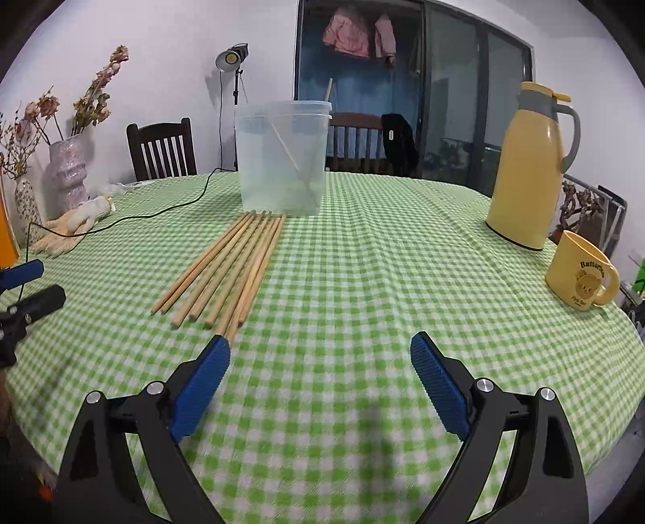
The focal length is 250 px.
Operator: How much is the distance from point <523, 222> to point <340, 449> in millimeters? Roughly is fine. Return JSON.
Robot: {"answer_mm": 441}
Operator: I want the one farther from the camera, point <343, 468> or point <389, 59>. Return JSON.
Robot: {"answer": "point <389, 59>"}
Operator: Compute the depth of point <396, 68> in camera coordinates. Measure in millimeters. Roughly is fine. Return JSON.
Robot: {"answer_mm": 2226}
Operator: I need to know which is nearer the camera, point <523, 222> or point <340, 449>. Return JSON.
Robot: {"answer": "point <340, 449>"}
Operator: In terms of distance to the camera, which is greater: point <400, 204> or point <346, 92>? Return JSON.
Robot: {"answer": "point <346, 92>"}
Operator: What's the distance between point <389, 59> and point <396, 68> in millimeters? Roughly is fine. Return JSON.
Robot: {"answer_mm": 490}
Operator: how far point <346, 92> from point <343, 468>
Measure in millimeters. Roughly is fine. Return JSON.
Robot: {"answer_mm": 3354}
